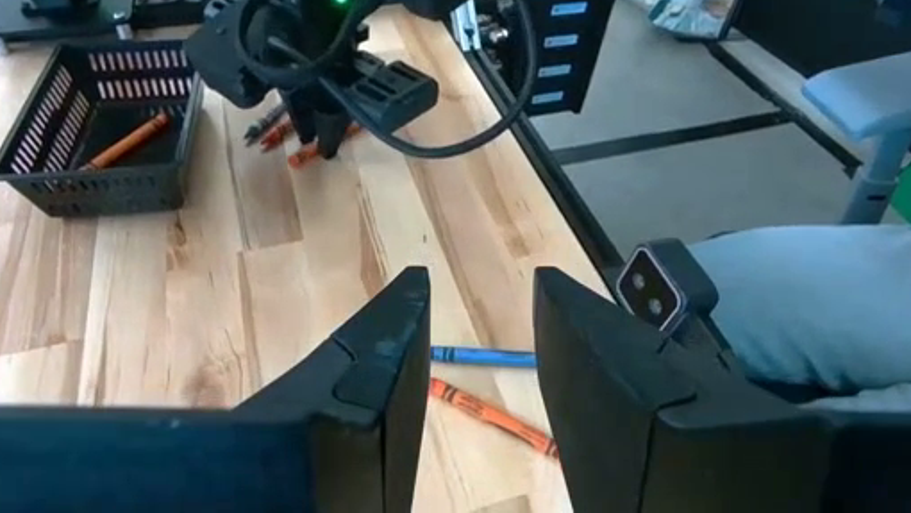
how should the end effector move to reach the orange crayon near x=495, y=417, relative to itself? right 0.9 in, down 6.3 in, forward 6.0 in
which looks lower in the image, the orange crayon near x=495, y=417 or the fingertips the orange crayon near x=495, y=417
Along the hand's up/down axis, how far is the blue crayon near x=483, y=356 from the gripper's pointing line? down 5.7 in
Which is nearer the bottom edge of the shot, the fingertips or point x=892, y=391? point x=892, y=391
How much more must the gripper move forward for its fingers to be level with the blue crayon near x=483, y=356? 7.3 in
